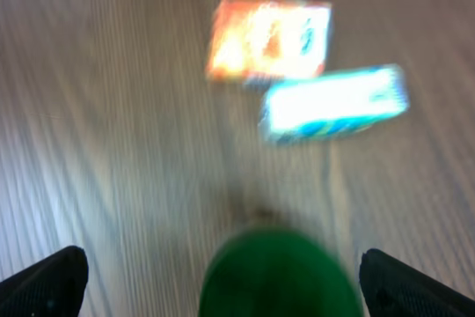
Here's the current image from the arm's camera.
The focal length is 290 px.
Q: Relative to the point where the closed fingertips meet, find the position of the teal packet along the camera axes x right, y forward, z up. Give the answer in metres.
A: [0.058, 0.063, 0.063]
